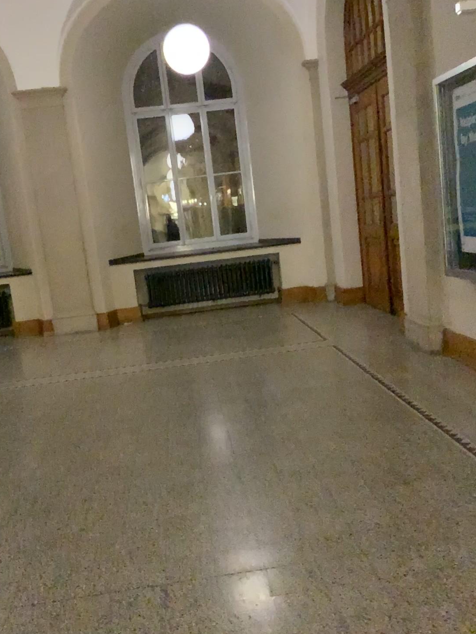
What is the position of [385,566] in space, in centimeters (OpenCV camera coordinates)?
(56, 95, 266)

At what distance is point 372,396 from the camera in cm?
488

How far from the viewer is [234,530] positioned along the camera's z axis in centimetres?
309

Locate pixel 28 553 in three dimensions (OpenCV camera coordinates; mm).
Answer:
(-925, 1046, 3062)

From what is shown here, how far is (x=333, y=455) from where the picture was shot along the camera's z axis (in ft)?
12.7

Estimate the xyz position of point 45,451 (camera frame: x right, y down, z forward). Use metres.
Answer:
(-1.23, 0.86, 4.43)

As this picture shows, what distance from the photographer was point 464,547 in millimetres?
2740

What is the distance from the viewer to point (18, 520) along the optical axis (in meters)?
3.42

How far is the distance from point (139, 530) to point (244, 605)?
0.84 metres

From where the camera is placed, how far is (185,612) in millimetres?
2493

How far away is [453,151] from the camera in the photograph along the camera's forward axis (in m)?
5.00

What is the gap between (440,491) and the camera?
3256mm

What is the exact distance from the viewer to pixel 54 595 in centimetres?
269
